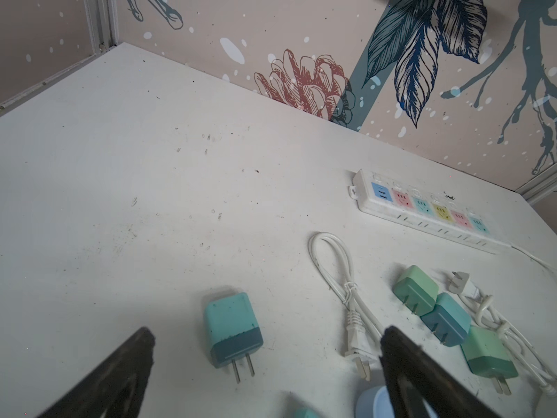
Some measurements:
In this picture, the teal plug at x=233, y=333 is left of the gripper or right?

Left.

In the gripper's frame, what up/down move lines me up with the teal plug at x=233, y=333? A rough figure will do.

9 centimeters down.

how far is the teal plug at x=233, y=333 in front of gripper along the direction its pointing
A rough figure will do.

7 centimeters.

